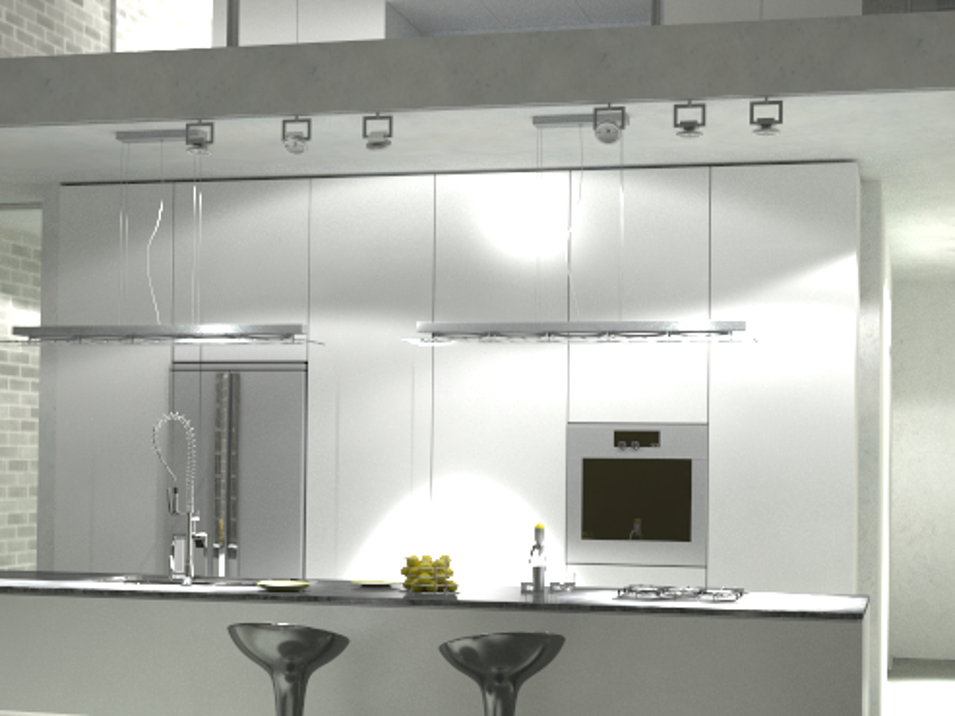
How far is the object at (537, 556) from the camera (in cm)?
723.8
